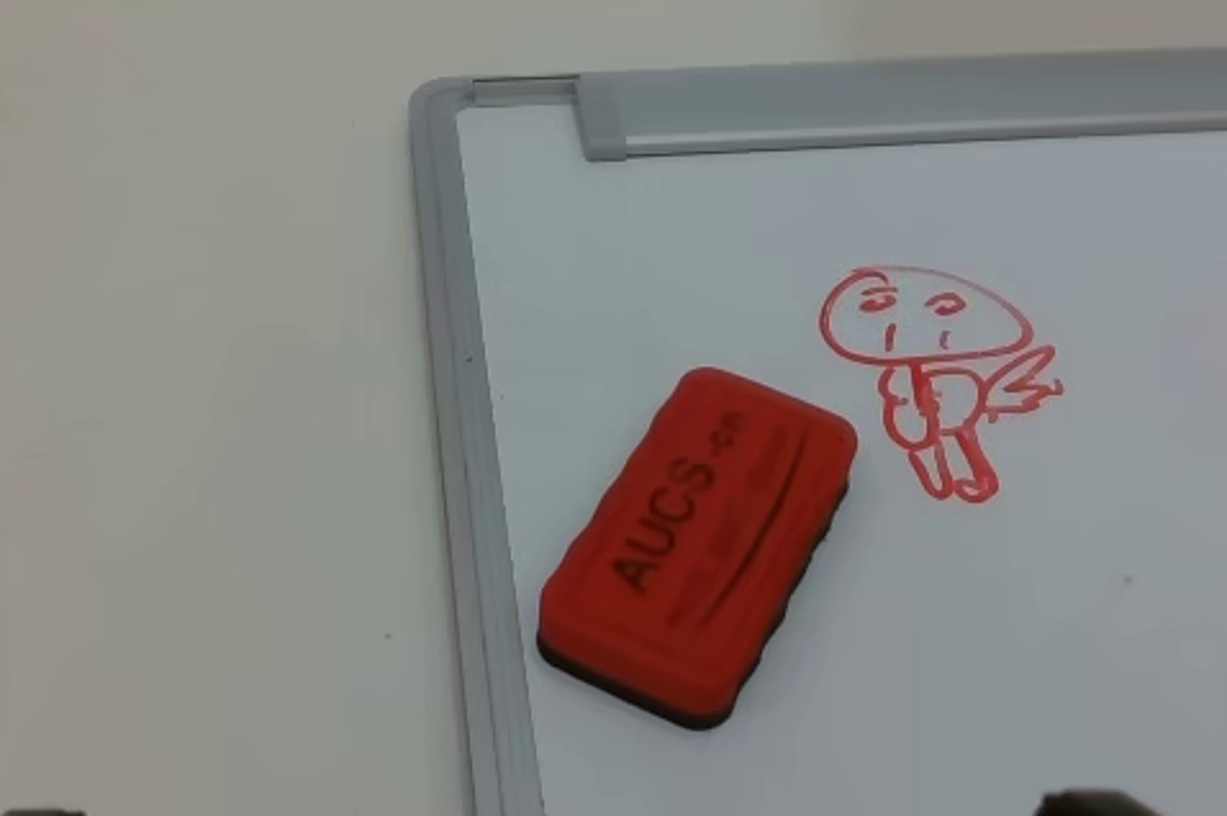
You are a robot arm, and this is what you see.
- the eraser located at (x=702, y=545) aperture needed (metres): 0.058
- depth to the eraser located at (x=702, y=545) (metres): 0.430
